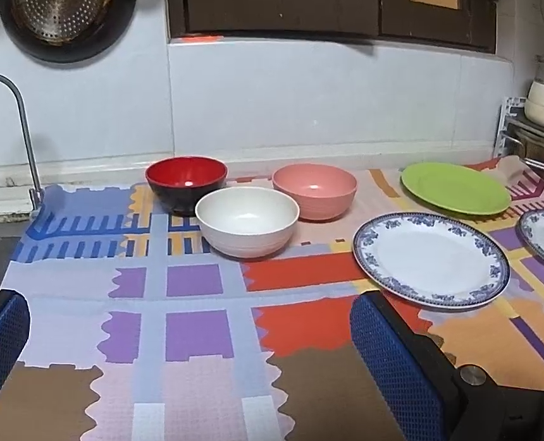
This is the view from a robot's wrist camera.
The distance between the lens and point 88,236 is 489 mm.
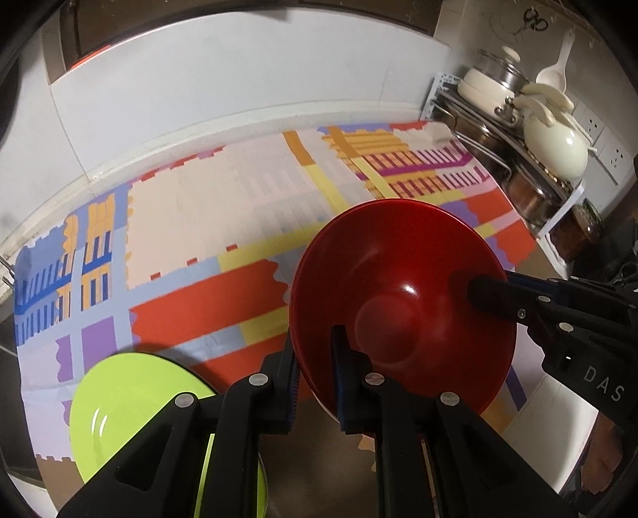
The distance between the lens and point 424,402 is 65 mm.
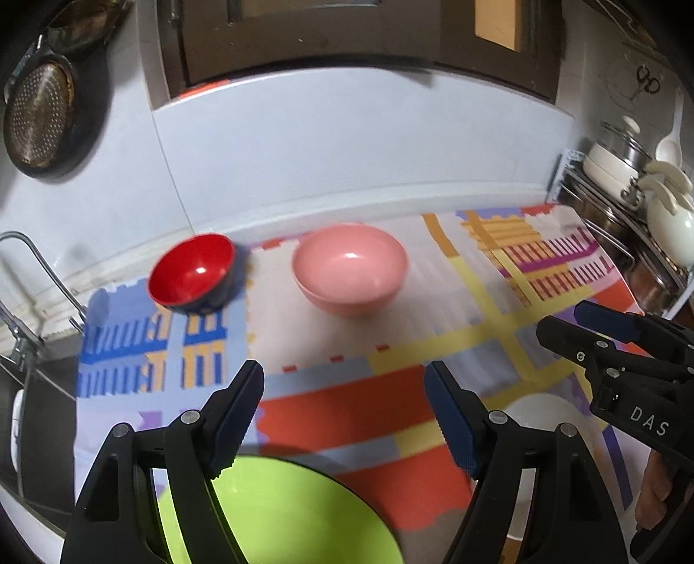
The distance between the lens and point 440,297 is 310 mm.
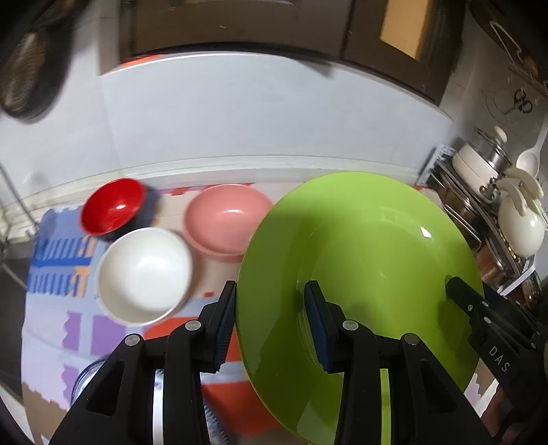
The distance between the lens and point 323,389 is 91 mm.
